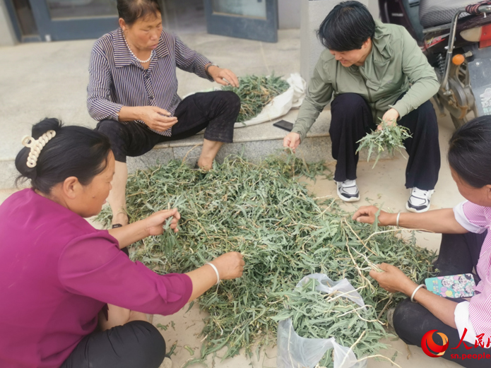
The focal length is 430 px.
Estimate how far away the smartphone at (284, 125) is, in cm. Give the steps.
Edge pixels: (273, 123), (291, 130)
Real size across the view ≈ 13.9 cm
Size in pixels = √((291 - 273)² + (130 - 123)²) = 19 px
Depth = focal length · real size / size in pixels = 430 · 13.9 / 19 = 314.6 cm
